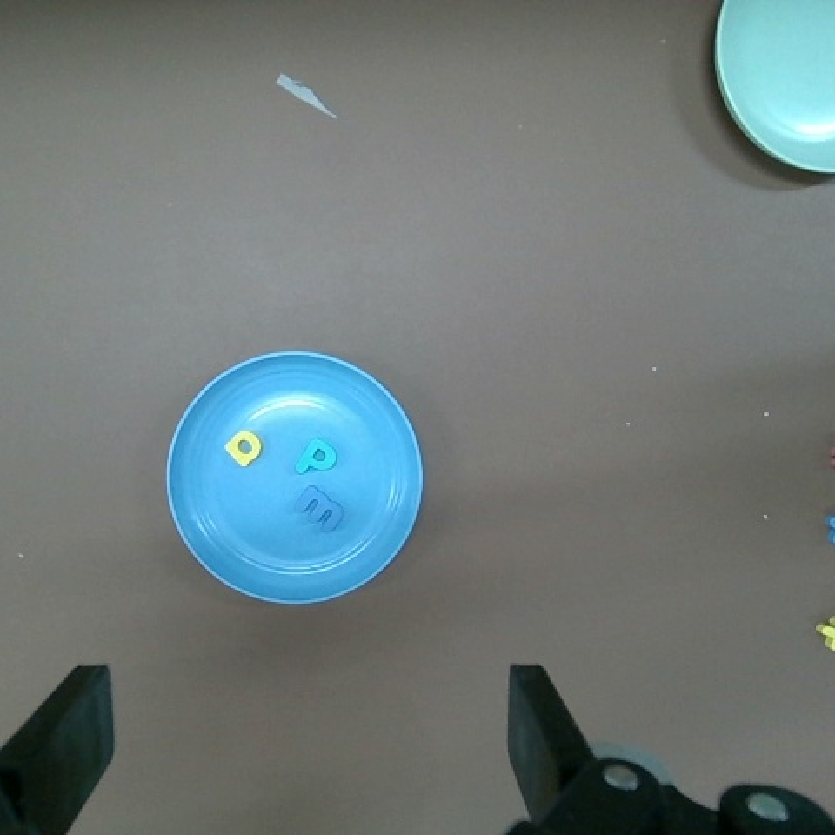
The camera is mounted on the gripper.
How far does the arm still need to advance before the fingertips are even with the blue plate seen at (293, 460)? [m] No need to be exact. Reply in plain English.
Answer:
Along the tool axis, the blue plate seen at (293, 460) sits beyond the tool tip by 0.38 meters.
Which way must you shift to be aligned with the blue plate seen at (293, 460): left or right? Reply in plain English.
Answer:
Compared with the jaws, the blue plate seen at (293, 460) is off to the left.
